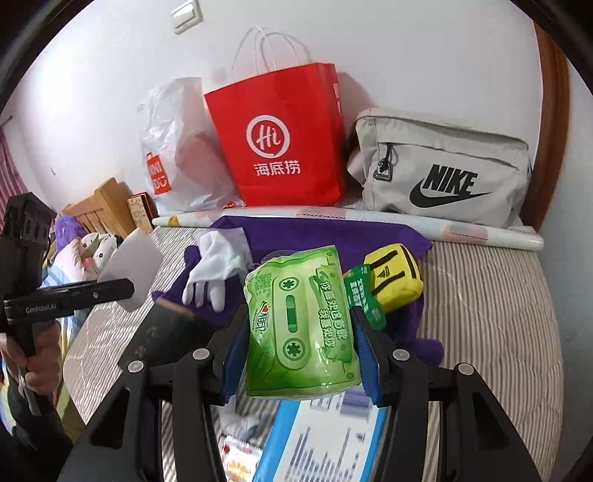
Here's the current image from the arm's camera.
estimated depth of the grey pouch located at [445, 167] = 28.3 cm
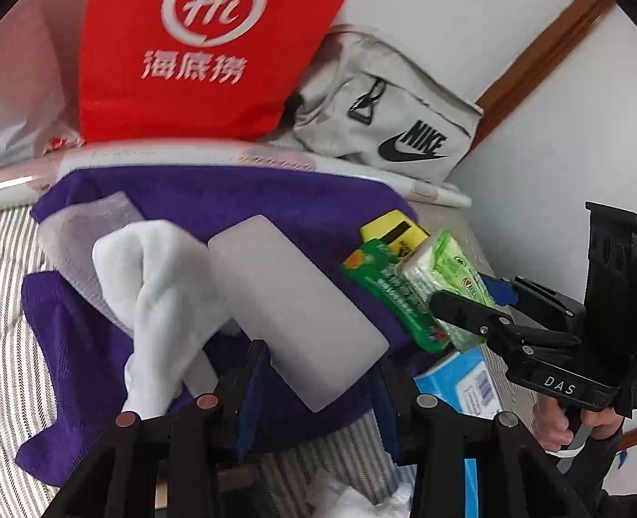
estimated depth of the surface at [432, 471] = 4.4 cm
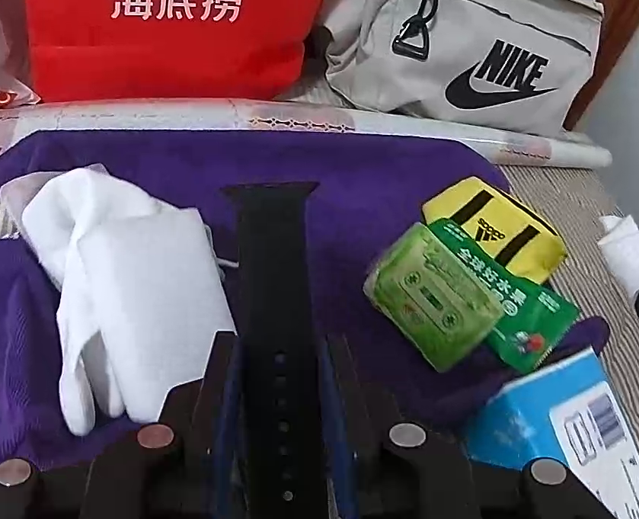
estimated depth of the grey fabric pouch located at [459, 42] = 36.7 cm
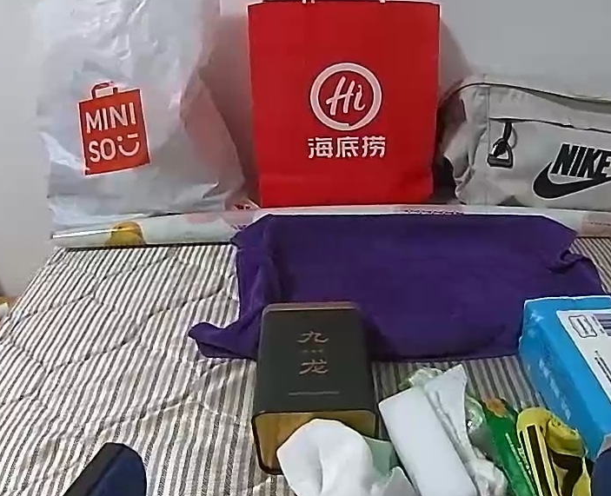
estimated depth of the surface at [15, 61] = 70.3 cm
